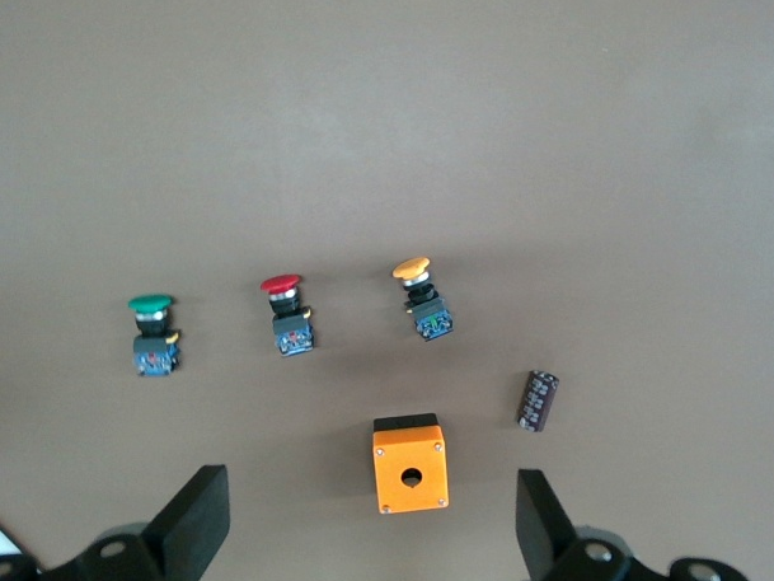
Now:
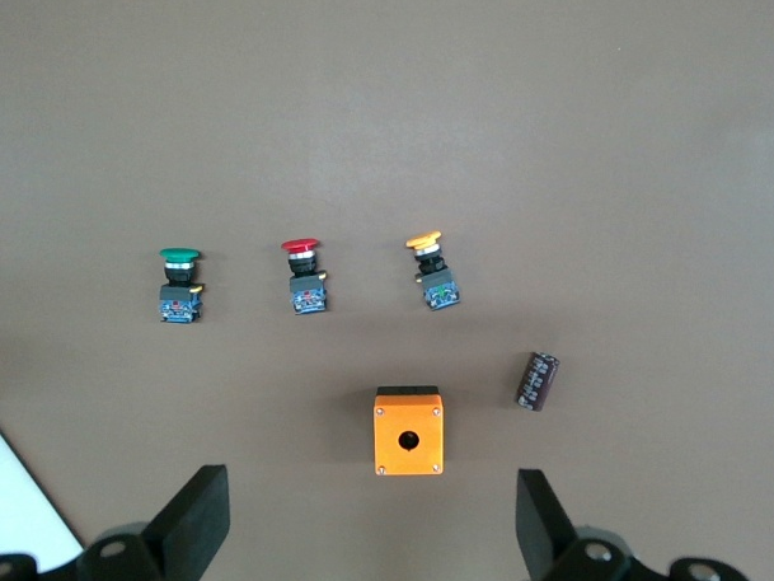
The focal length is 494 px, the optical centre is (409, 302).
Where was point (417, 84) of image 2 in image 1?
[392, 101]
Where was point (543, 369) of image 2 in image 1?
[543, 390]
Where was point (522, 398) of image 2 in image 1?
[523, 420]
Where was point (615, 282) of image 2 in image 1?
[612, 294]
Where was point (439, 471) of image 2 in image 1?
[445, 504]
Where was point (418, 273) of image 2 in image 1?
[408, 302]
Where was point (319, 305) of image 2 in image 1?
[306, 345]
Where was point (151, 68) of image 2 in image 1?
[96, 101]
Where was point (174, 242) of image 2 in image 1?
[144, 288]
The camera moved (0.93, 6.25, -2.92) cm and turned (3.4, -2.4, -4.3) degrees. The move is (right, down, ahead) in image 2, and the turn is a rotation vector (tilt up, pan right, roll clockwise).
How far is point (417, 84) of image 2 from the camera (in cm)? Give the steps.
In image 1: (392, 101)
Lens distortion: small
Without the rotation = (392, 101) rotated by (-3.4, 2.4, 4.3) degrees = (427, 134)
Shift in y = 134 - 84 = 50 px
Pixels from centre = 134 - 302 = -168 px
Depth = (focal length * move down - pixels from centre * move ahead) / shift = (494 * 6.25 - (-168) * (-2.92)) / 50 = (3087.5 - 490.56) / 50 = 2596.94 / 50 = 51.9 cm
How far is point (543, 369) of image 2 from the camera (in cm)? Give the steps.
In image 1: (543, 390)
Lens distortion: small
Without the rotation = (543, 390) rotated by (-3.4, 2.4, 4.3) degrees = (559, 433)
Shift in y = 433 - 369 = 64 px
Pixels from centre = 433 - 302 = 131 px
Depth = (focal length * move down - pixels from centre * move ahead) / shift = (494 * 6.25 - 131 * (-2.92)) / 64 = (3087.5 - (-382.52)) / 64 = 3470.02 / 64 = 54.2 cm
